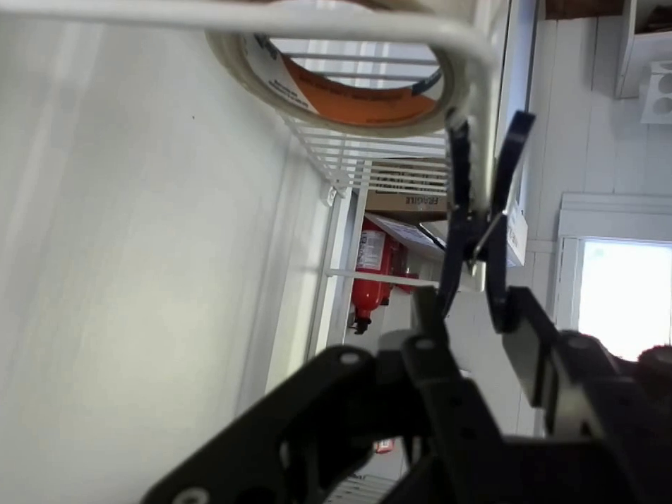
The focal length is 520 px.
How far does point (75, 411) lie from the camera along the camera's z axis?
185mm

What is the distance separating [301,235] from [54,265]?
0.192 metres

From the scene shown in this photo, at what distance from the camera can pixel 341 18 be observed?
0.084m

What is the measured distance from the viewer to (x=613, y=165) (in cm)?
147.0

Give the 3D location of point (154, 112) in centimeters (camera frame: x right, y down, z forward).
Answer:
(-6.9, -5.4, 20.7)

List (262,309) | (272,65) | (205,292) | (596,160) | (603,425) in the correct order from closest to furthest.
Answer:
(603,425) → (272,65) → (205,292) → (262,309) → (596,160)

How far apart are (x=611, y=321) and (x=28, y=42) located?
5.157 ft

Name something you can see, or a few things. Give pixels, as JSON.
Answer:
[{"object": "clip", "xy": [478, 243]}]

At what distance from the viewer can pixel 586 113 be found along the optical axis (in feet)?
5.057

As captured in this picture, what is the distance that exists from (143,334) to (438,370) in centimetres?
14.3

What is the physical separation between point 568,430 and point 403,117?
143 millimetres

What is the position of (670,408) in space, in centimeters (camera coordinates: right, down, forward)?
(7.2, 3.4, 10.6)

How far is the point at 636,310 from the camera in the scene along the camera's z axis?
141.4 cm

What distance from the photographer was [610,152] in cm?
148.2

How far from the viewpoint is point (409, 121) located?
8.27 inches

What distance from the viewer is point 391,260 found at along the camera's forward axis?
134.4cm

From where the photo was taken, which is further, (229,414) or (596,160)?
(596,160)

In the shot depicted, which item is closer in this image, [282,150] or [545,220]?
[282,150]
